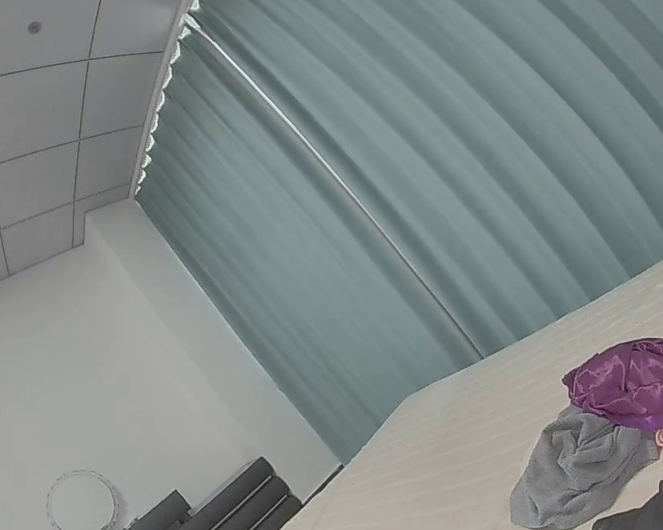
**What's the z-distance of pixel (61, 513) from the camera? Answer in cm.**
210

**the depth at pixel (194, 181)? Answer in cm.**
284

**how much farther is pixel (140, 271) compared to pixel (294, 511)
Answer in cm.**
47

